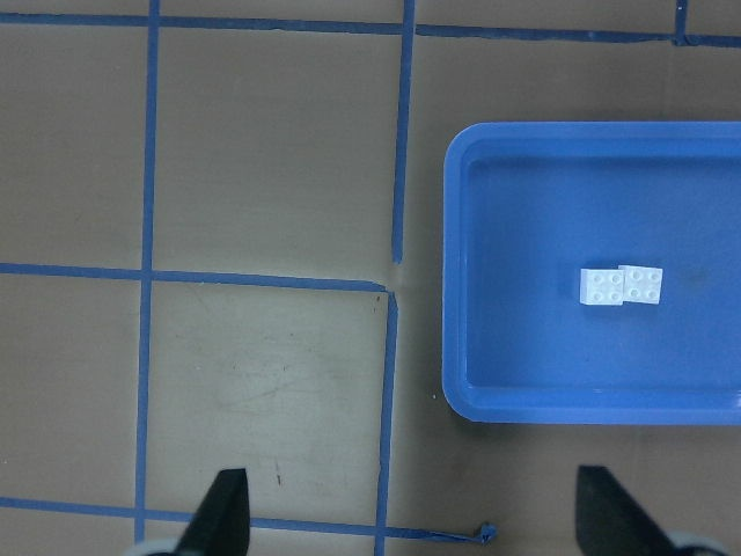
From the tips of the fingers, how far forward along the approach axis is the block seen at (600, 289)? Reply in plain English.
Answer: The block seen at (600, 289) lies ahead of the gripper tips, along the gripper axis, by 32.7 cm.
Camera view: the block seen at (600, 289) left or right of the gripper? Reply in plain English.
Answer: Relative to the end effector, the block seen at (600, 289) falls on the right.
